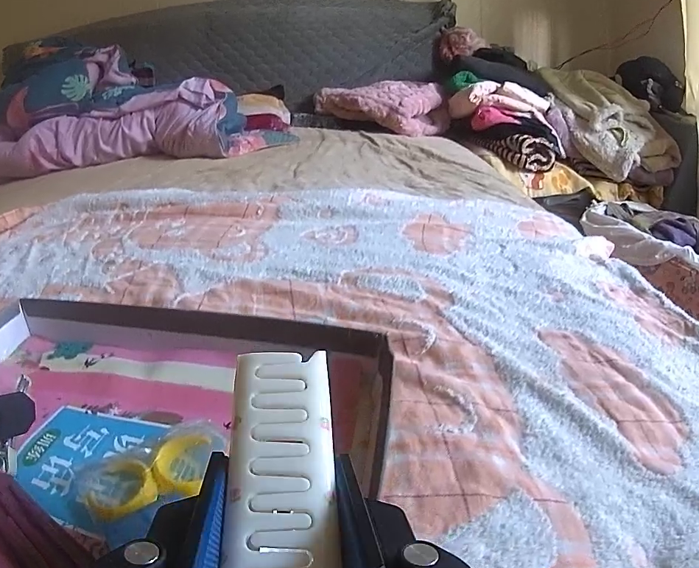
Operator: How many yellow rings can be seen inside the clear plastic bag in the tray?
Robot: two
Operator: Is the spot at pixel x=468, y=22 more than 4 m from where the picture was taken? Answer in JSON.
Robot: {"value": false}
Operator: Give the depth of the pink quilt located at x=107, y=129 relative to the camera. Report lengths in meters. Answer in JSON.
Robot: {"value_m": 1.13}
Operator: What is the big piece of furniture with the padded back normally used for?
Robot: sleeping on
Operator: checking depth order, the spot at pixel x=406, y=100 or the grey headboard located at x=255, y=40 nearer the camera? Answer in JSON.
Robot: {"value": "spot at pixel x=406, y=100"}
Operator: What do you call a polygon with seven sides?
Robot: a heptagon
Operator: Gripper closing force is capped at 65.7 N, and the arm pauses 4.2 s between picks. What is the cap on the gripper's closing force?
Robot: The gripper's closing force is capped at 65.7 N.
Operator: Can you tell if the spot at pixel x=516, y=41 is closer to the camera than the spot at pixel x=131, y=105? Answer in JSON.
Robot: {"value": false}
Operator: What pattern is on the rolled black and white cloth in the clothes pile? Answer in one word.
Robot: striped
